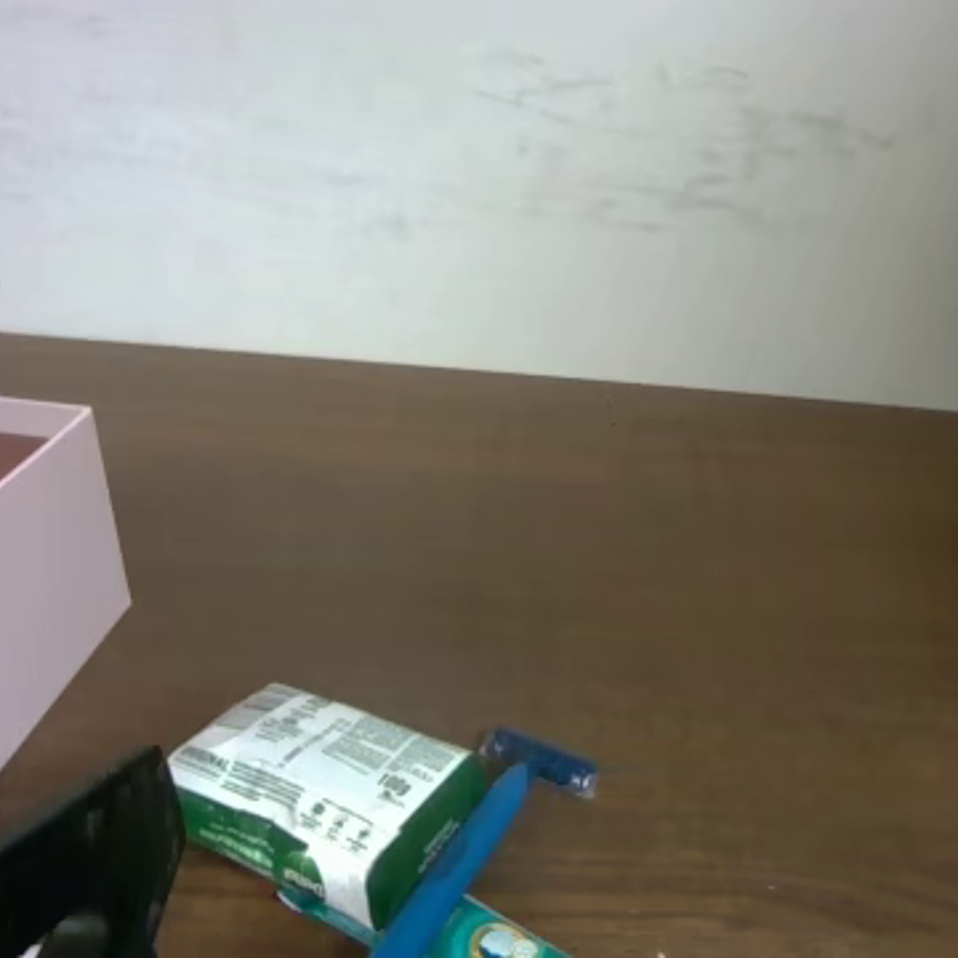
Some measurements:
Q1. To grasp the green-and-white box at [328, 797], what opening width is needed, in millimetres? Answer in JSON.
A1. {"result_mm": 53}

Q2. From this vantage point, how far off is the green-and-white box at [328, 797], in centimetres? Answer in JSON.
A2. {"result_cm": 24.8}

